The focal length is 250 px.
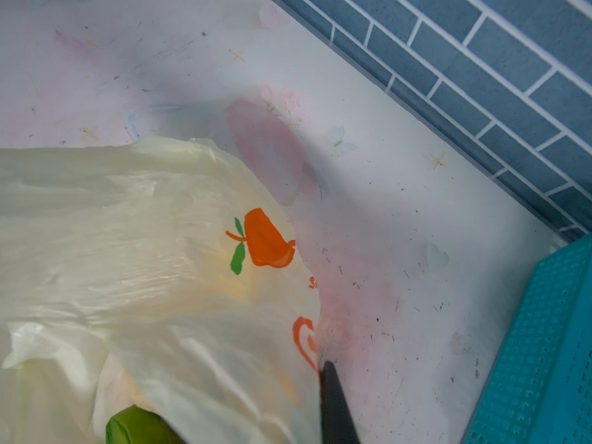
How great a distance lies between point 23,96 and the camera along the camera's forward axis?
1.176ft

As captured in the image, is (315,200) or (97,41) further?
(97,41)

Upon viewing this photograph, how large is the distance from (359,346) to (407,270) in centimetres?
10.8

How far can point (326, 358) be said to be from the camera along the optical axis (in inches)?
10.89

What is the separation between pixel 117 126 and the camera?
0.36 meters

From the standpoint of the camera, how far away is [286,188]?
0.34 m

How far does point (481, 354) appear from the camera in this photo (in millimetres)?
283

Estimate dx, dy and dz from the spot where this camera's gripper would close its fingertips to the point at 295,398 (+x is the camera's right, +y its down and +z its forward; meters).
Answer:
(-0.007, 0.026, 0.026)

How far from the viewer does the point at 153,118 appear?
36.4 cm

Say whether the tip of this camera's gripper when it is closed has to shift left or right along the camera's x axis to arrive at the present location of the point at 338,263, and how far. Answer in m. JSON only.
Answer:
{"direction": "right", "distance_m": 0.047}

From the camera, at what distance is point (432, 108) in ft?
1.24

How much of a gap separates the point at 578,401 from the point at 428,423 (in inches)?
7.84

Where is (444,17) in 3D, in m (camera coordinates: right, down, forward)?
(0.181, -0.231, 0.295)

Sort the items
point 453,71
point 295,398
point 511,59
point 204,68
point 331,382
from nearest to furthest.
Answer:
point 331,382 < point 295,398 < point 511,59 < point 453,71 < point 204,68

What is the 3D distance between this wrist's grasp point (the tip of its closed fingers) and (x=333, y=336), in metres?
0.21

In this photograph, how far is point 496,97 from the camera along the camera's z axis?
1.002ft

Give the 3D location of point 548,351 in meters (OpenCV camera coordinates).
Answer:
(0.242, 0.116, 0.214)

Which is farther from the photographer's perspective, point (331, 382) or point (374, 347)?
point (374, 347)

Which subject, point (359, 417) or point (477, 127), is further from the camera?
point (477, 127)

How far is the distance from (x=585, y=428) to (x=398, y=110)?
45.1 cm

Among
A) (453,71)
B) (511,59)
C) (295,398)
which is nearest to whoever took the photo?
(295,398)

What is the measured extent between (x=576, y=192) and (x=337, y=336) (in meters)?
0.37

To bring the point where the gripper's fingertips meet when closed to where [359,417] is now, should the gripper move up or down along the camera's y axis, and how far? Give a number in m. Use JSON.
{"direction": "down", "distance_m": 0.146}

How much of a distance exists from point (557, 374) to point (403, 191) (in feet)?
0.76

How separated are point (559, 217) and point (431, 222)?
0.685 ft

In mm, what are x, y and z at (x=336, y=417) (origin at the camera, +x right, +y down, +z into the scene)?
(11, 49, 65)

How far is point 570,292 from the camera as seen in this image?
8.99 inches
